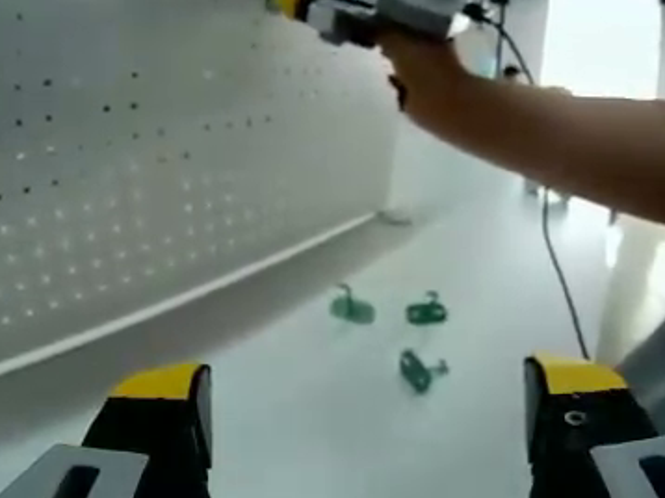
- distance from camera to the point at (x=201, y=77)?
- Roughly 12.7 inches from the viewpoint.
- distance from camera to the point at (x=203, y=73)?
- Roughly 12.7 inches from the viewpoint.
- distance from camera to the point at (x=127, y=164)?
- Roughly 11.8 inches from the viewpoint.
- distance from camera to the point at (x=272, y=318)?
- Roughly 15.5 inches from the viewpoint.
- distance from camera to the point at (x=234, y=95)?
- Roughly 14.2 inches from the viewpoint.
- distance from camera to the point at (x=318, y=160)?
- Roughly 19.5 inches from the viewpoint.
